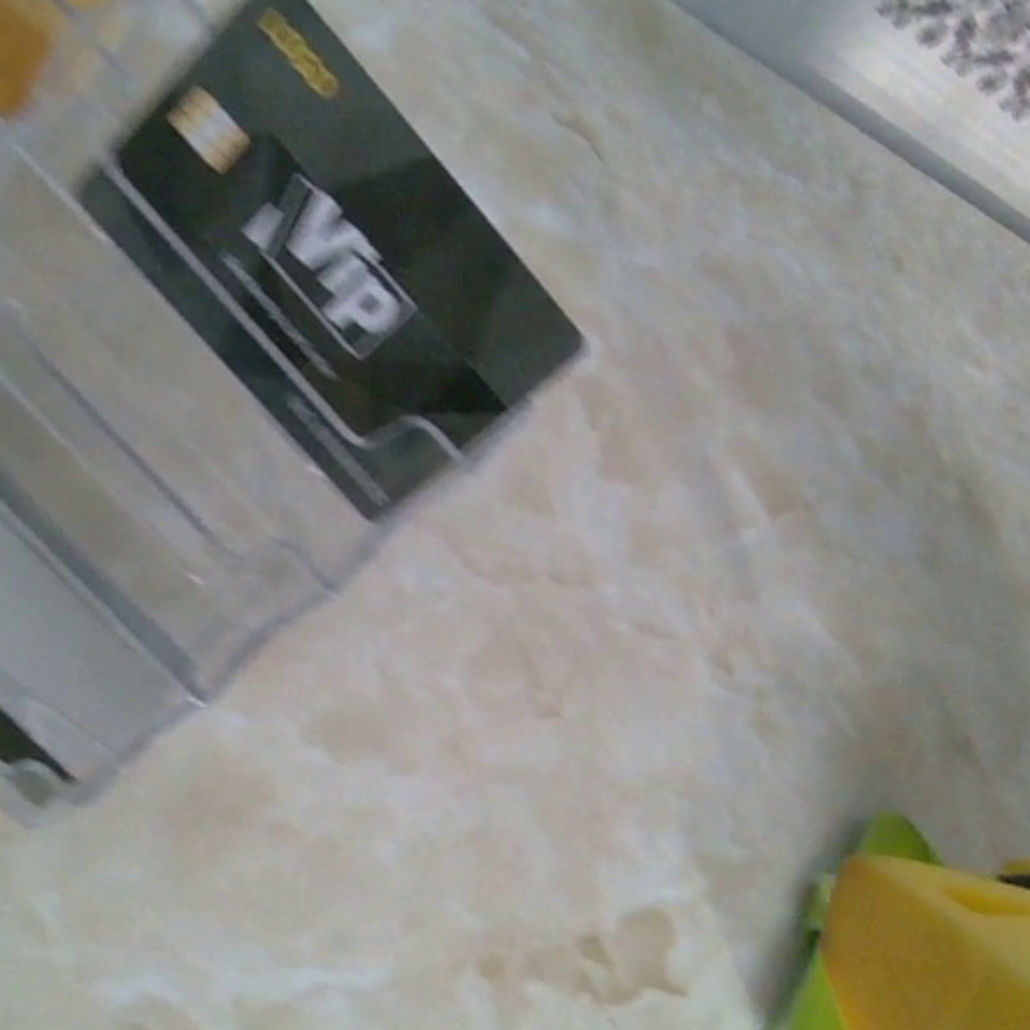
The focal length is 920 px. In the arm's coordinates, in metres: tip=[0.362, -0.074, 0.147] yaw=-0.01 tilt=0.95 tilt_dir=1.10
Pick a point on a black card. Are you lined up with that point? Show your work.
Black card: pixel (373, 312)
Going straight down, the gripper lands at: (68, 901)
Gap right in the image ≈ 0.018 m
Gap up in the image ≈ 0.102 m
Image right, in the arm's axes = (cos(yaw), sin(yaw)) = (cos(-0.01), sin(-0.01)) = (1.000, -0.010)
Image up, in the arm's axes = (-sin(yaw), cos(yaw)) = (0.010, 1.000)
Move = gap right · image right + gap up · image up = 0.018 · (1.000, -0.010) + 0.102 · (0.010, 1.000) = (0.019, 0.102) m
Target = tip + move = (0.362, -0.074) + (0.019, 0.102) = (0.381, 0.028) m
Length of the move = √(0.019² + 0.102²) = 0.104 m
Lined up (within 0.02 m)? 0.104 ≥ 0.02, so no
